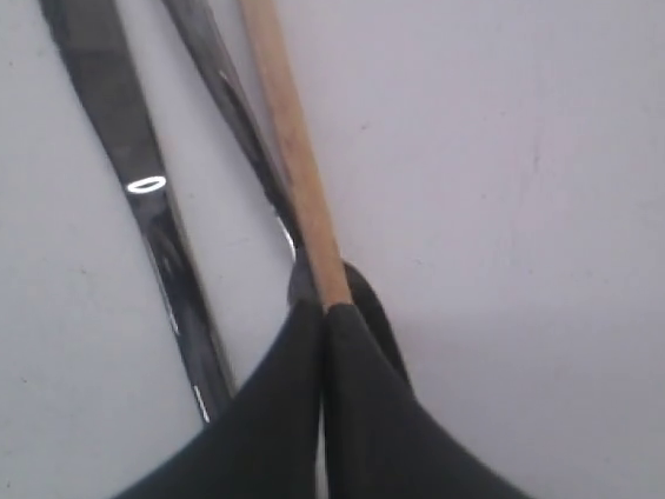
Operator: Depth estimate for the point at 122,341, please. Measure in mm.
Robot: 150 millimeters or so.
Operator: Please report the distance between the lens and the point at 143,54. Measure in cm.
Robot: 13.3 centimeters from the camera.
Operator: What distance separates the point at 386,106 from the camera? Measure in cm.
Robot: 13.9 centimeters from the camera.
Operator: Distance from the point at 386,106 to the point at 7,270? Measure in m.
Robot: Best guess: 0.102 meters.
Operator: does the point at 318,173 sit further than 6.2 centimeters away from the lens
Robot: yes
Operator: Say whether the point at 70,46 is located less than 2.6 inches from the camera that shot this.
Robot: no
